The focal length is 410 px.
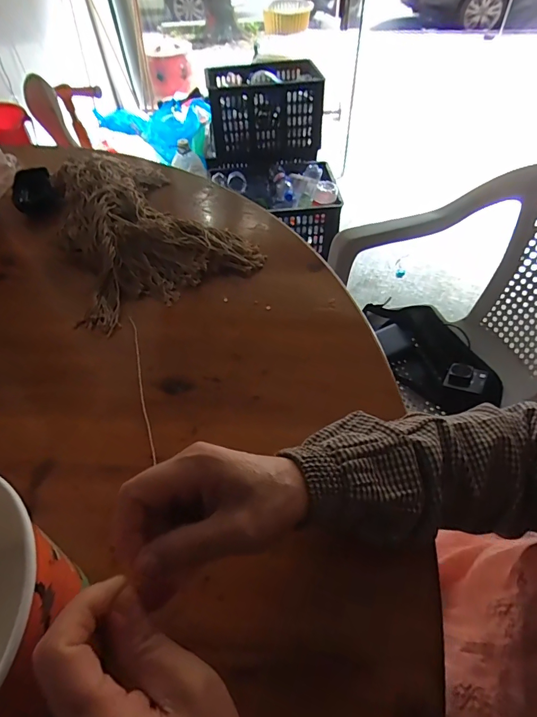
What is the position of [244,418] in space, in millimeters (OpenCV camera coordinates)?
(-24, 59, 405)

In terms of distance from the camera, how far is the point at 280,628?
294 mm

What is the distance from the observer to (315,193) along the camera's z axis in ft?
4.880

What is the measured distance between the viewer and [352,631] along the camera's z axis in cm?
29.1

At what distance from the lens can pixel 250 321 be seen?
0.488 meters

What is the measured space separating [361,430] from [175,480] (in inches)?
5.84

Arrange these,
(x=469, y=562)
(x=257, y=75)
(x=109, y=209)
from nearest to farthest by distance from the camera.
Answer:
1. (x=469, y=562)
2. (x=109, y=209)
3. (x=257, y=75)

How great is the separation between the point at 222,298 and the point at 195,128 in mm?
1689

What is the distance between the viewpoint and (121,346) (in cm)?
46.3

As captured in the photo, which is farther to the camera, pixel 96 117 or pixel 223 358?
pixel 96 117

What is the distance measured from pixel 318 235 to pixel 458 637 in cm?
139.8

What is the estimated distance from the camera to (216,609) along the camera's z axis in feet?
0.978

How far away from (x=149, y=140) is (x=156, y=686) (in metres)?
2.267

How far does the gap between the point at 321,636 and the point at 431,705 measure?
0.256 ft

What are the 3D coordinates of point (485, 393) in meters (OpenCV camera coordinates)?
(0.427, 0.068, 0.809)

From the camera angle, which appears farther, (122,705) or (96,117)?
(96,117)

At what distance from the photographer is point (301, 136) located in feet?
5.249

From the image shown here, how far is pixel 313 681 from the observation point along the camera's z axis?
0.277m

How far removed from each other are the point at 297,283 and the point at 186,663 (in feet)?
1.356

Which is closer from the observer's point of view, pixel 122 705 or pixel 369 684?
pixel 122 705

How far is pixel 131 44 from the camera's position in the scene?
7.421 ft

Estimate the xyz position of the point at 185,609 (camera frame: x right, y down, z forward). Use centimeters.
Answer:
(-5.9, 18.0, 29.6)

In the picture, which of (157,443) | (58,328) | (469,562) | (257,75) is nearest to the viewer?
(157,443)
